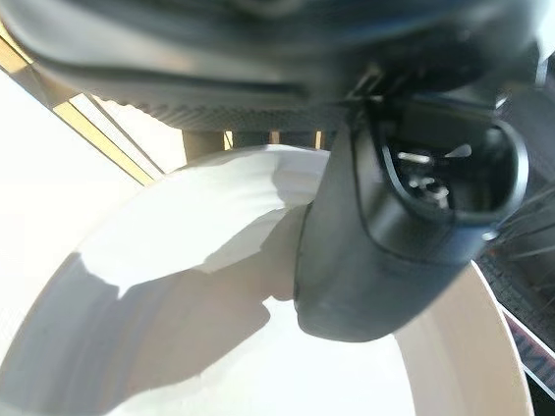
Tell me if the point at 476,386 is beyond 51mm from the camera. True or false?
True
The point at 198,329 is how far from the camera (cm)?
Its depth is about 10.2cm.
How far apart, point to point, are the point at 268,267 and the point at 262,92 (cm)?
About 6.3cm.
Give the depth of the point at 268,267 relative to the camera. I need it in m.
About 0.107m.
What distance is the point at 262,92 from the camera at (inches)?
It's roughly 2.5in from the lens.
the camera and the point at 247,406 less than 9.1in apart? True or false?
True
